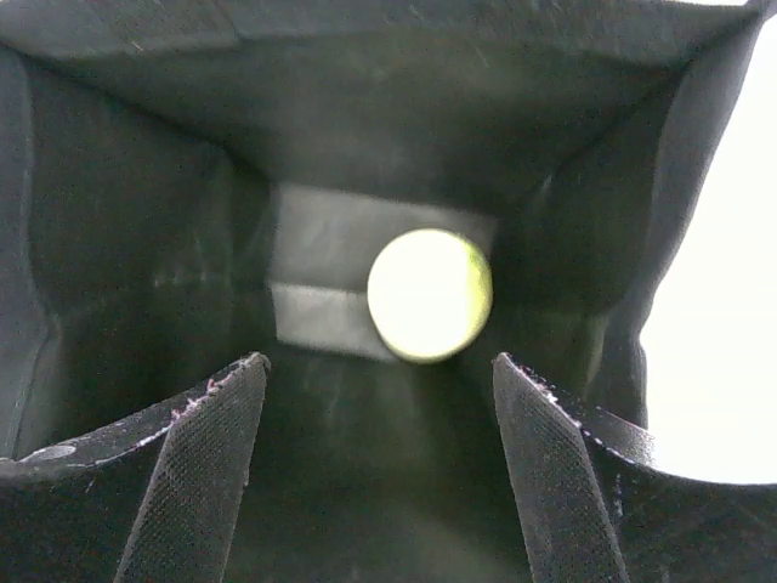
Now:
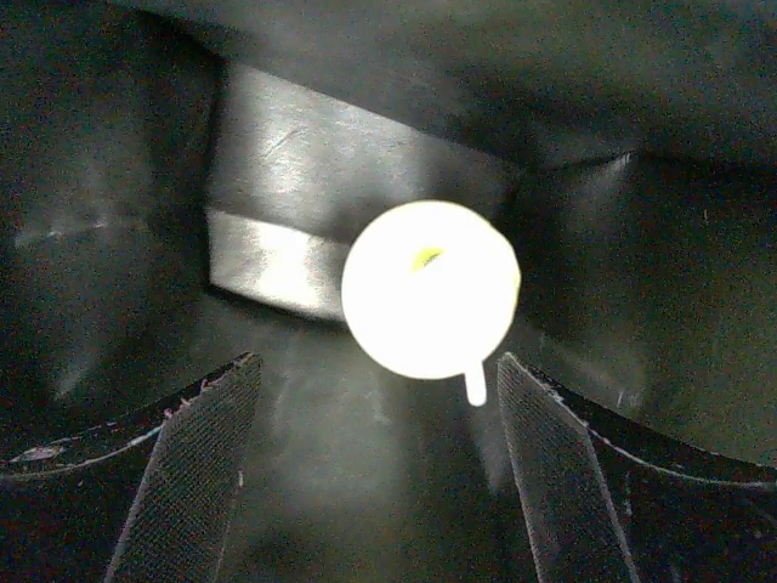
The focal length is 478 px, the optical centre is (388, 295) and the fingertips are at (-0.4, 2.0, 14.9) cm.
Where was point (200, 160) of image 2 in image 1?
[264, 249]
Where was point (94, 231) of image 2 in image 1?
[199, 279]
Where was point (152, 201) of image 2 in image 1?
[234, 266]
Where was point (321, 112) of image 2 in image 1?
[346, 206]
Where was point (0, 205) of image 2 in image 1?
[145, 260]
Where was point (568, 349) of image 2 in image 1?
[542, 309]
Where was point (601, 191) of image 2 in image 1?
[538, 207]
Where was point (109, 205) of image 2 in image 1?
[208, 264]
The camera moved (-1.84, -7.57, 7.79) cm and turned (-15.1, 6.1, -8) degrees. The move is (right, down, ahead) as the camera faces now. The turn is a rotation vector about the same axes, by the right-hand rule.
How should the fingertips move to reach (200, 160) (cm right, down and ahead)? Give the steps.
Match in image 1: (264, 249)
Lens distortion: small
Corrected for the turn = (264, 249) rotated by (15.1, -6.1, 8) degrees = (215, 88)
Disparity in y = 88 − 160 = -72 px
Pixels from centre = 88 − 295 = -207 px
Depth = (focal length × move down − pixels from centre × move ahead) ÷ disparity = (478 × (-7.57) − (-207) × 7.79) ÷ (-72) = (-3618.46 − (-1612.53)) ÷ (-72) = -2005.93 ÷ (-72) = 27.9 cm
Right of the camera = (x − centre x) × depth ÷ focal length = (200 − 388) × 27.9 ÷ 478 = -11.0 cm
Down from the camera = (y − centre y) × depth ÷ focal length = (160 − 295) × 27.9 ÷ 478 = -7.9 cm
From the fingertips = (right, down, depth) − fingertips = (-11.0, -7.9, 27.9) − (-0.4, 2.0, 14.9) = (-10.6, -9.9, 13.0) cm
If I closed now, would that point be between the fingertips? no
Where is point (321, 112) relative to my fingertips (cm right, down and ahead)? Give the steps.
Match in image 1: (346, 206)
Lens distortion: small
Corrected for the turn = (346, 206) rotated by (15.1, -6.1, 8) degrees = (311, 54)
Disparity in y = 54 − 112 = -58 px
Pixels from centre = 54 − 295 = -241 px
Depth = (focal length × move down − pixels from centre × move ahead) ÷ disparity = (478 × (-7.57) − (-241) × 7.79) ÷ (-58) = (-3618.46 − (-1877.39)) ÷ (-58) = -1741.07 ÷ (-58) = 30.0 cm
Right of the camera = (x − centre x) × depth ÷ focal length = (321 − 388) × 30.0 ÷ 478 = -4.2 cm
Down from the camera = (y − centre y) × depth ÷ focal length = (112 − 295) × 30.0 ÷ 478 = -11.5 cm
From the fingertips = (right, down, depth) − fingertips = (-4.2, -11.5, 30.0) − (-0.4, 2.0, 14.9) = (-3.8, -13.5, 15.1) cm
If I closed now, would that point be between the fingertips? no
